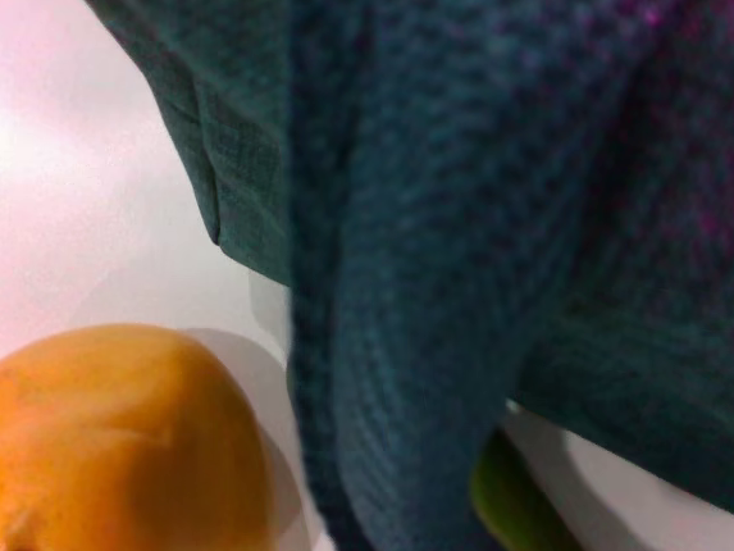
### i need the depth for point (94,195)
In cm, please.
24.0 centimeters

### How much distance separates the camera from point (74,213)? In cm, please.
23.9 centimeters

### Let me know the depth of point (94,146). In cm, please.
24.3 centimeters

### What's the range from the camera to point (78,227)? In cm, please.
23.8 centimeters

### the depth at point (123,183)? In cm, please.
24.0 centimeters

